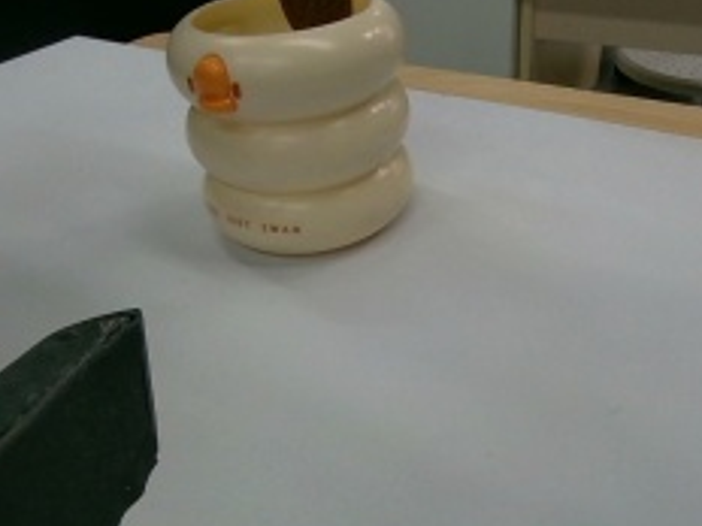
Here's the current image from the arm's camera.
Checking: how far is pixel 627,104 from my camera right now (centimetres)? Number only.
45.7

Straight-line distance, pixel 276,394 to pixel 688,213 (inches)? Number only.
8.3

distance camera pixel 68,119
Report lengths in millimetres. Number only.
483

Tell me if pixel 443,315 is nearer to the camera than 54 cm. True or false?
True

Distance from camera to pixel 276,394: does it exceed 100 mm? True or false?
True

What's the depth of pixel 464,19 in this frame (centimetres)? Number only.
151.5

